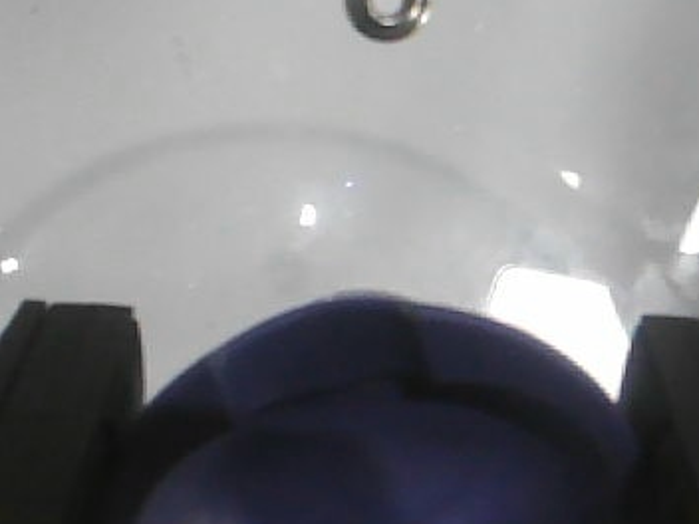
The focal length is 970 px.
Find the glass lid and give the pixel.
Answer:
(241, 66)

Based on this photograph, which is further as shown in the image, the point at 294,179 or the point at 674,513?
the point at 294,179

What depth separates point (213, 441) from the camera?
0.10m

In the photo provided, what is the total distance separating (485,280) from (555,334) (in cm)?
2.5

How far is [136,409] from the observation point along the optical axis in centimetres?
10.9

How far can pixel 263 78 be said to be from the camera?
0.24 m

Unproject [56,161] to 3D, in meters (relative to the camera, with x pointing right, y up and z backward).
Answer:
(-0.071, 0.024, -0.238)

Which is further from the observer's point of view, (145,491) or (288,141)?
(288,141)

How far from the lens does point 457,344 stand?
0.10 meters

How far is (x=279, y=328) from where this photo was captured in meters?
0.10

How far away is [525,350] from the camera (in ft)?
0.32

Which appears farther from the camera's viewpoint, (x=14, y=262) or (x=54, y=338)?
(x=14, y=262)

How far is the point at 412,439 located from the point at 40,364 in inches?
1.46

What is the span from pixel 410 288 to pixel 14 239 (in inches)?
3.92

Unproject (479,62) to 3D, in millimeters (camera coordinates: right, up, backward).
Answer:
(33, 51, -245)

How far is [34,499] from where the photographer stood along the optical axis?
0.08 metres

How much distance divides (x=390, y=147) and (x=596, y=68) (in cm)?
5.8

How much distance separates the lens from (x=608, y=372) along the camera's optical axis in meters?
0.27
